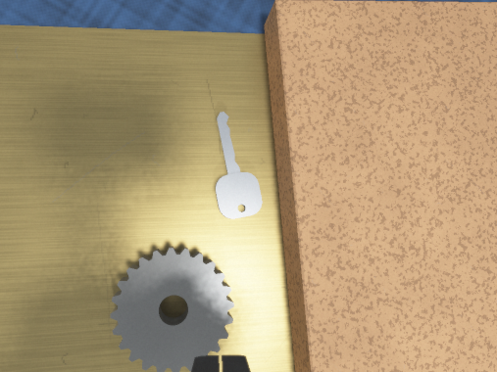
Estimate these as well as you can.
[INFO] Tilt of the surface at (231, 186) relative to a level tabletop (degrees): 0
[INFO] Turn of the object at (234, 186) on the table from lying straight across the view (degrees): 78
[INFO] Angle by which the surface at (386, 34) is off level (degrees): 0
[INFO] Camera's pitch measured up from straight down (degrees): 13
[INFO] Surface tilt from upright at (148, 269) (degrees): 90
